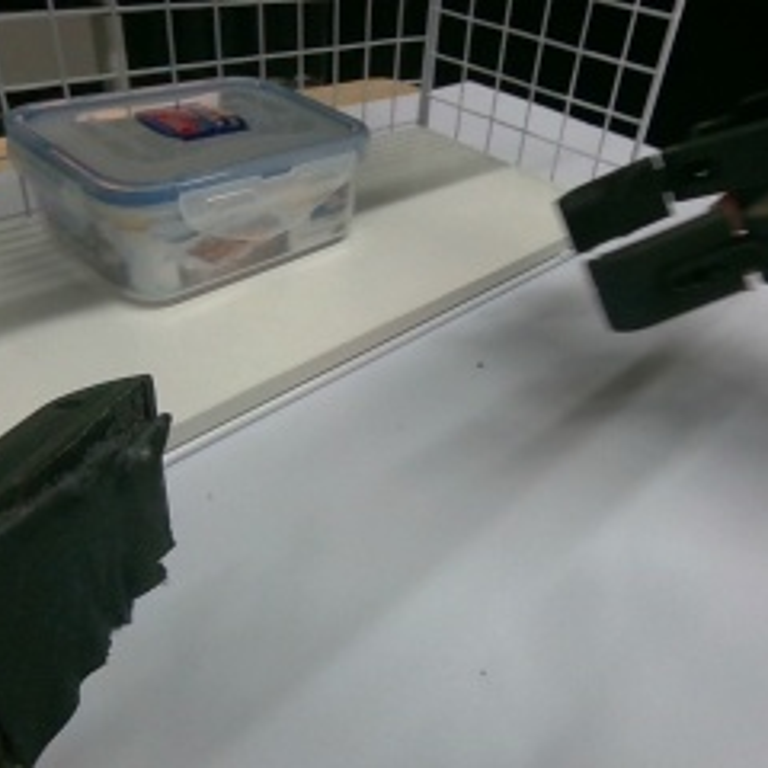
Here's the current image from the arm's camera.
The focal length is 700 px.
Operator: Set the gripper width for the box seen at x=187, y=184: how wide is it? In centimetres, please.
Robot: 12.7 cm
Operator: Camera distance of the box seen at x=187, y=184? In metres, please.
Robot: 0.238 m
